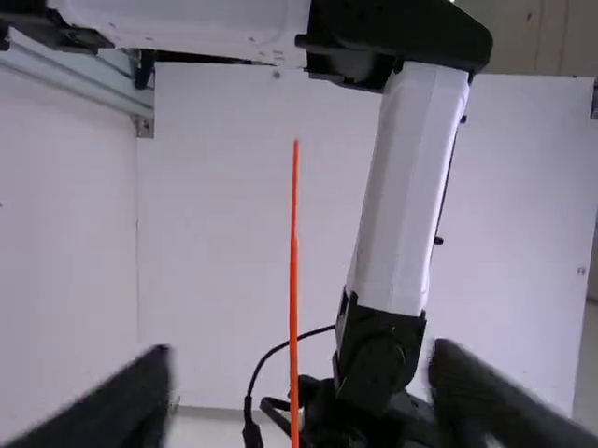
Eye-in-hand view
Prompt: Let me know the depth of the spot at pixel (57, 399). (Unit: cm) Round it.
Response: 58 cm.

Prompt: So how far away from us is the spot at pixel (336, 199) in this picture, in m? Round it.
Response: 0.78 m.

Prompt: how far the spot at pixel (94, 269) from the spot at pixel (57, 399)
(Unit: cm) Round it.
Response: 21 cm.

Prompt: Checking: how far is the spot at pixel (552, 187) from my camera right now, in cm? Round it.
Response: 76 cm.

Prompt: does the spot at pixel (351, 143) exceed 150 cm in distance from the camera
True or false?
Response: False.

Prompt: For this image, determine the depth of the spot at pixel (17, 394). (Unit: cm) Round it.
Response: 50 cm.

